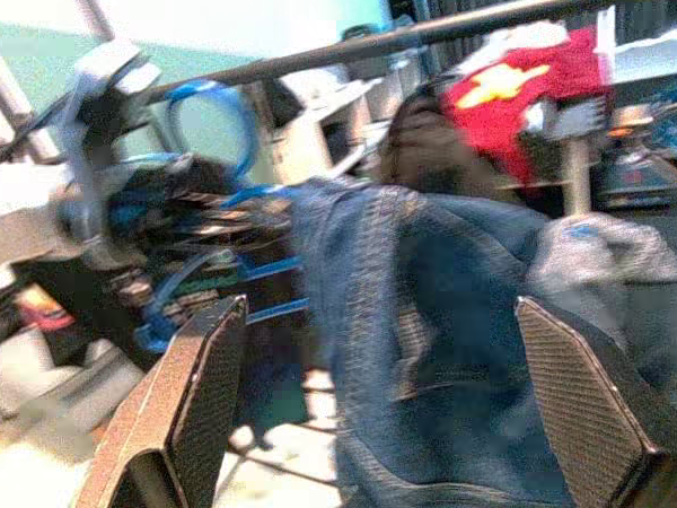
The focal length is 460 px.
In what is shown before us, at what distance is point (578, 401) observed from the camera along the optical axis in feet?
0.276

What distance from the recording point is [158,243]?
0.860ft

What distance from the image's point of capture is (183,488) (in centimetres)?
7.2

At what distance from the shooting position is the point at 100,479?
0.212ft

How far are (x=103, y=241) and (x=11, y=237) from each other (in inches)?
2.16

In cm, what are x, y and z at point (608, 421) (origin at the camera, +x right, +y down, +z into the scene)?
(4.4, 2.8, 7.4)

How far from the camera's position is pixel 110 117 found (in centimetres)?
22.4

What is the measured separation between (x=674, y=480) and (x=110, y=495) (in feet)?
0.261

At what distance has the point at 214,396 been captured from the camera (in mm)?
86

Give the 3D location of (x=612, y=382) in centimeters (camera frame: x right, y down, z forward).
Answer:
(4.6, 2.1, 7.5)

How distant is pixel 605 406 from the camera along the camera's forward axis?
2.97 inches

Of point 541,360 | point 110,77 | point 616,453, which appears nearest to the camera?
point 616,453

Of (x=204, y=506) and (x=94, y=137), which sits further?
(x=94, y=137)

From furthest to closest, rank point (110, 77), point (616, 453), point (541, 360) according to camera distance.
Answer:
point (110, 77)
point (541, 360)
point (616, 453)

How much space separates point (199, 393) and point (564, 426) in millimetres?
70

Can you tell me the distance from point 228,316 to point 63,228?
212 millimetres

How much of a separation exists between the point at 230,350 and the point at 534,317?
0.223 ft

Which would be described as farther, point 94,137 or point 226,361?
point 94,137

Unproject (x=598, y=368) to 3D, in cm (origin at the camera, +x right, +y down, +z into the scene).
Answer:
(4.5, 2.0, 7.8)

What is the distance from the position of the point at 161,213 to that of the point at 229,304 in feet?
0.581

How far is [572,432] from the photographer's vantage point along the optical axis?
0.086m

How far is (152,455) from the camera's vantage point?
0.067 m
